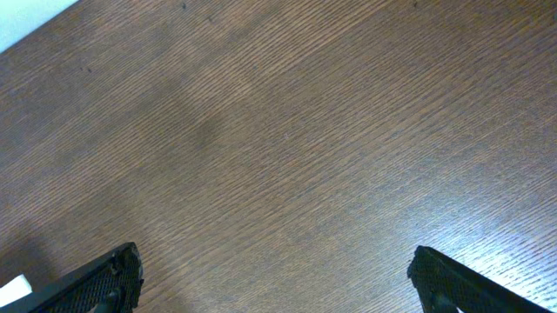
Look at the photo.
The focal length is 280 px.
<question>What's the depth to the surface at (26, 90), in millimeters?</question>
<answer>Estimated at 240 mm.</answer>
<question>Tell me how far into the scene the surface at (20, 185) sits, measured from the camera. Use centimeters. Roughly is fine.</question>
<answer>Looks like 24 cm.</answer>
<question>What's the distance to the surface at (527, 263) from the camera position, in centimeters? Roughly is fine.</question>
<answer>Maybe 21 cm.</answer>
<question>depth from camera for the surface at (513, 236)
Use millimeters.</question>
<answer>It's roughly 209 mm from the lens.</answer>
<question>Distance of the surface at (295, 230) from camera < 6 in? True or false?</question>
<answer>False</answer>
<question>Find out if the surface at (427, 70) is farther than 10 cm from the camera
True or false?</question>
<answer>True</answer>
